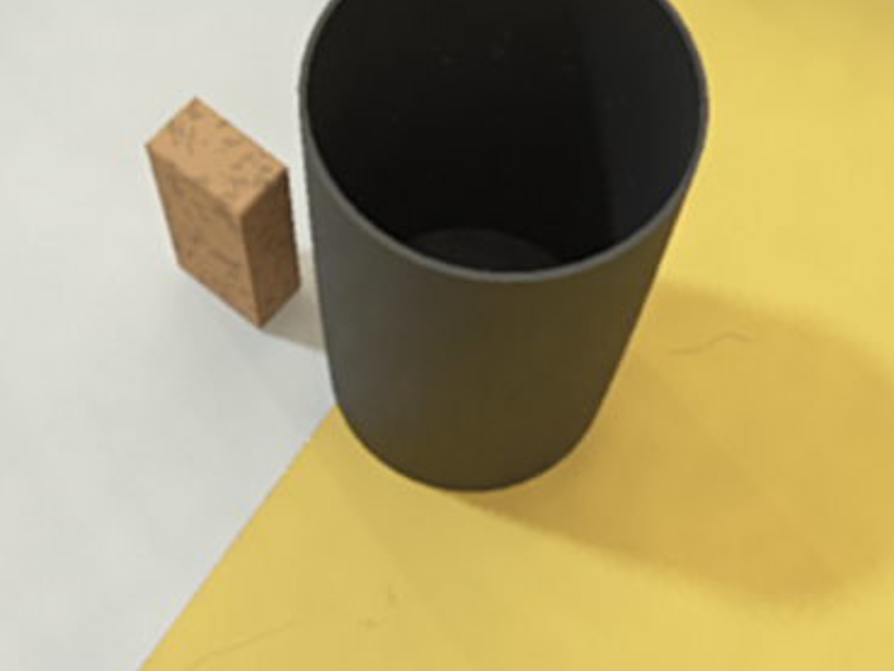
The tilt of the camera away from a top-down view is 23°.
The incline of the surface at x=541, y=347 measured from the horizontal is 90°.
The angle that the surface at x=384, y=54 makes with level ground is 90°.
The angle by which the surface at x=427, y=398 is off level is 89°.
